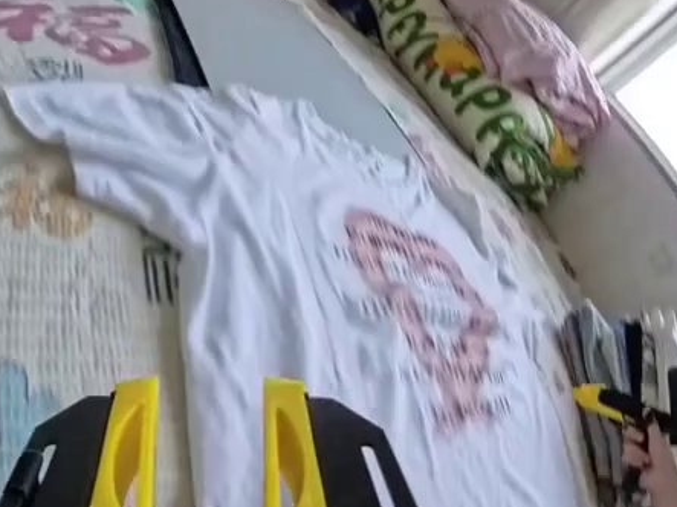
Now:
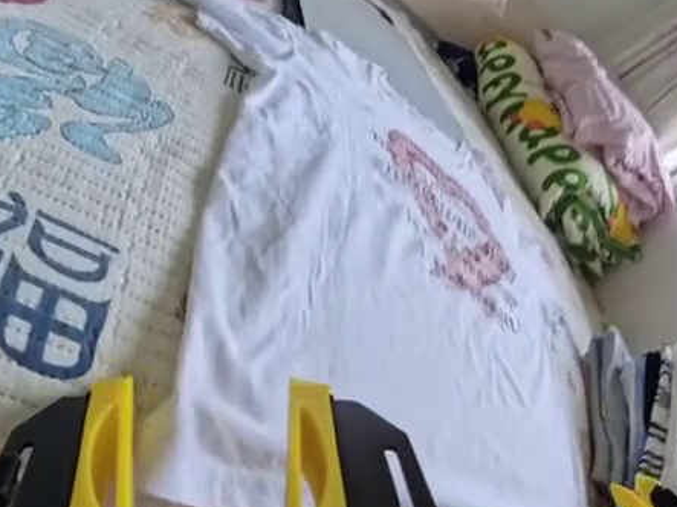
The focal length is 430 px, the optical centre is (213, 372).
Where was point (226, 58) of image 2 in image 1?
[137, 240]
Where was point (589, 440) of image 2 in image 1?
[585, 442]
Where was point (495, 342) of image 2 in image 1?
[499, 453]
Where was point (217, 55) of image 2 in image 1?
[124, 243]
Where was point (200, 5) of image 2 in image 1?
[74, 146]
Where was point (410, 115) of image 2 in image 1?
[354, 160]
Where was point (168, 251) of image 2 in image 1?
out of view
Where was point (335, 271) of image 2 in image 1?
out of view
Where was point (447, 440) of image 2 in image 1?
out of view
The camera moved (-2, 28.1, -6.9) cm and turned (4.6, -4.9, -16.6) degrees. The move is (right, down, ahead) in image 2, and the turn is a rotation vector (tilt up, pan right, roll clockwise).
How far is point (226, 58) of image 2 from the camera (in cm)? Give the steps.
Match in image 1: (137, 240)
Lens distortion: too large to triangulate
Estimated depth ≈ 43.8 cm
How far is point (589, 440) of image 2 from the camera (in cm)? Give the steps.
Match in image 1: (585, 442)
Lens distortion: too large to triangulate
Estimated depth ≈ 68.6 cm
